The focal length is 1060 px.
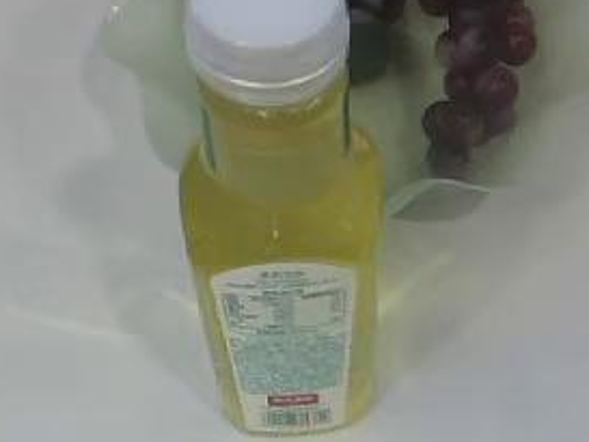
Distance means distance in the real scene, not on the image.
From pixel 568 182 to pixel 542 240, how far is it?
0.036 metres

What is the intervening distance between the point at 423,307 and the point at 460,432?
59 mm

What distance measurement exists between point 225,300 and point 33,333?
0.494ft

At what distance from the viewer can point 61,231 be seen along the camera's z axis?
475mm

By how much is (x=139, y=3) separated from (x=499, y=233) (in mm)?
184

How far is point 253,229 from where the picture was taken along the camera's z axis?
0.301m

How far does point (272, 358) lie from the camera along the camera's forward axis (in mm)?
353

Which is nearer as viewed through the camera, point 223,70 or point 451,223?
point 223,70

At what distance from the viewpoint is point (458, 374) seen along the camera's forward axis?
42.7 centimetres

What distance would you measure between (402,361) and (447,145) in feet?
0.304

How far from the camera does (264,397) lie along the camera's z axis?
1.242ft

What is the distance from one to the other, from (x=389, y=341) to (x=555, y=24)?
162mm

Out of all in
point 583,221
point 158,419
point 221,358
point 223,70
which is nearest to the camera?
point 223,70

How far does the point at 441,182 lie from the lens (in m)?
0.415

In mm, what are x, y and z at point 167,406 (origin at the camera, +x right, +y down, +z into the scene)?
(-50, 73, 426)

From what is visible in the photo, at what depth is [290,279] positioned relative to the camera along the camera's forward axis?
0.314 m

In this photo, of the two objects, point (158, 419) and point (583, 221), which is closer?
point (158, 419)

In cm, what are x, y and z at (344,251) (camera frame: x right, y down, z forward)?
(1.4, 0.9, 30.9)

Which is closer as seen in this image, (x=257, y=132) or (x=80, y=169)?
(x=257, y=132)

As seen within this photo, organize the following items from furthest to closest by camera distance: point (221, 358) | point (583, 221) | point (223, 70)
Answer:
point (583, 221)
point (221, 358)
point (223, 70)

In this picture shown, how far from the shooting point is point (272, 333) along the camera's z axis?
13.37 inches

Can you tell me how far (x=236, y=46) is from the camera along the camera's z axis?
25.7 centimetres

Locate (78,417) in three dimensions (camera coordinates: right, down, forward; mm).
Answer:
(-83, 77, 425)
